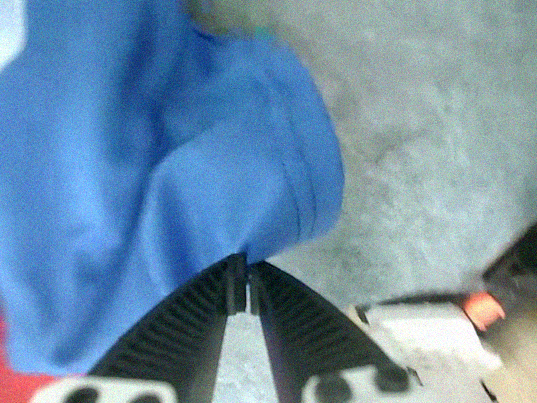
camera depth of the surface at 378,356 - 8.3 centimeters.
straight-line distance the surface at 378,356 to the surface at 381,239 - 13.3 centimeters.
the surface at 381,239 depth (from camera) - 21.0 centimeters.
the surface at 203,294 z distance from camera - 10.9 centimeters.
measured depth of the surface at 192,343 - 9.0 centimeters.
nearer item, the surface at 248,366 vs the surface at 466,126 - The surface at 466,126.
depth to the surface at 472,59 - 16.2 centimeters.
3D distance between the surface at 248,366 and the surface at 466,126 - 18.4 centimeters.
